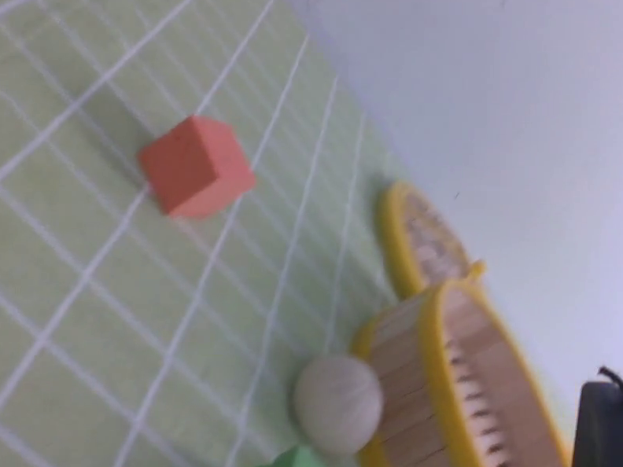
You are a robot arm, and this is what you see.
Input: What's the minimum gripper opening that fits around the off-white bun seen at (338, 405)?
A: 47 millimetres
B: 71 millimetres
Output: A
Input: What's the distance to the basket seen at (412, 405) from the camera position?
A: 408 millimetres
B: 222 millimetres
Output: A
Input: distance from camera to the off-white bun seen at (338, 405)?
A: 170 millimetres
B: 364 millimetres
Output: B
